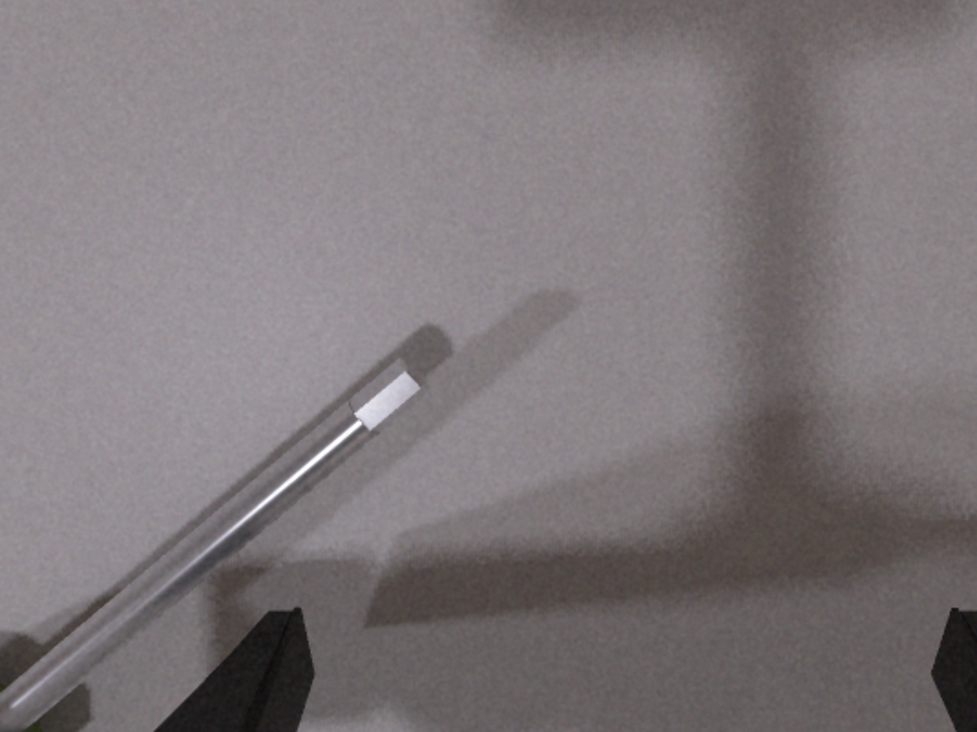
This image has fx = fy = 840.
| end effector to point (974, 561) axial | 2.2 cm. |
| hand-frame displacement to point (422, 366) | Left: 3.2 cm, up: 3.7 cm and forward: 2.3 cm. |
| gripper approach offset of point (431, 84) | 3.6 cm. |
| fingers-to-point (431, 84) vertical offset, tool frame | Up: 7.9 cm. |
